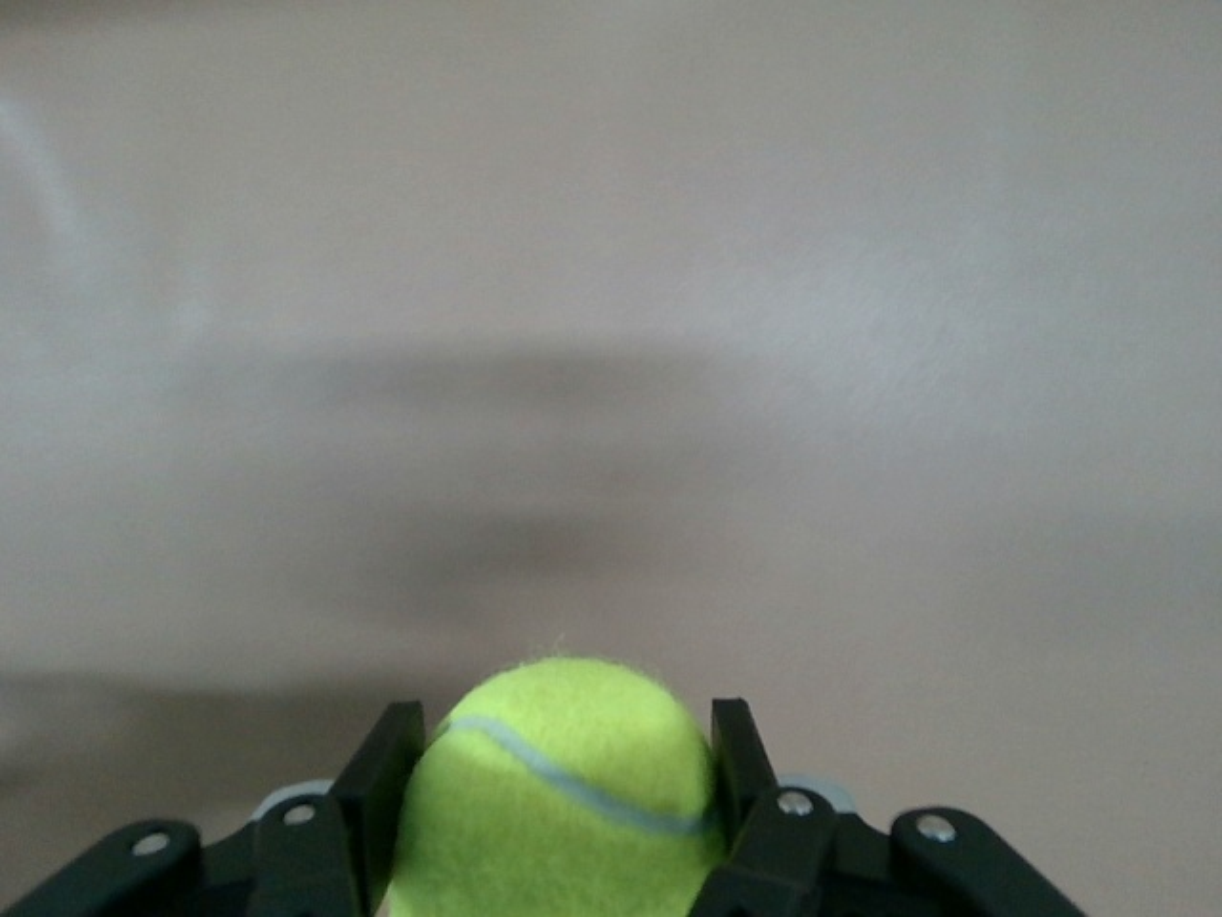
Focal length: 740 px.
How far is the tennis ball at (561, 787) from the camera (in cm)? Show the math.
True size: about 5.4 cm
Edge pixels: (407, 787), (713, 787)
Size in pixels = 713 - 407 = 306 px
Distance = focal length * true size / size in pixels = 740 * 5.4 / 306 = 13.1 cm
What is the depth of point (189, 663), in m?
0.443
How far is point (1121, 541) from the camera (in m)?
0.375
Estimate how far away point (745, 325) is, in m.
0.381
